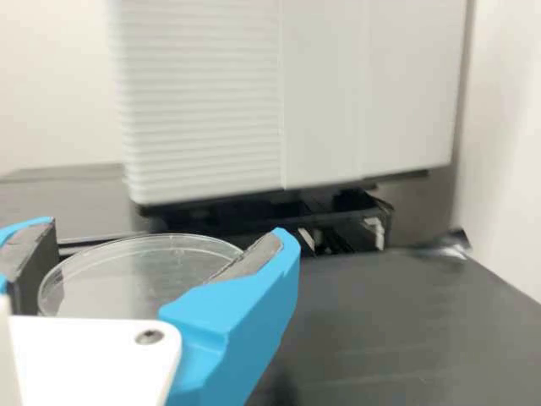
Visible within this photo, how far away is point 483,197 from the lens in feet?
1.204

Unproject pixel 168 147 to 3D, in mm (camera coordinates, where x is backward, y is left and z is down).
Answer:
(-299, 80, -43)

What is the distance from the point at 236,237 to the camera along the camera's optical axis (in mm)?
385

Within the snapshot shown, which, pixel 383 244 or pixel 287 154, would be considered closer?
pixel 287 154

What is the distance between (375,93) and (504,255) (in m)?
0.194

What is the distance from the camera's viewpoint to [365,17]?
306 millimetres

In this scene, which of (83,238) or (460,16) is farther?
(83,238)

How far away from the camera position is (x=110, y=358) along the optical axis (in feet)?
0.202

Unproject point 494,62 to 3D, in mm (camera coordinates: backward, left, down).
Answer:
(-333, -195, -122)

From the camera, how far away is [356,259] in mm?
270

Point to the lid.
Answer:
(139, 275)

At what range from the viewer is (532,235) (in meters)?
0.328

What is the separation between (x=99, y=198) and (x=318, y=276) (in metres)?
0.440

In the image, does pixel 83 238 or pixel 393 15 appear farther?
pixel 83 238

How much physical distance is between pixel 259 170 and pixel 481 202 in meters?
0.219

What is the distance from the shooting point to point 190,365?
2.65 inches

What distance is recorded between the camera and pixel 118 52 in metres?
0.271

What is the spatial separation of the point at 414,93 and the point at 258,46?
145 mm
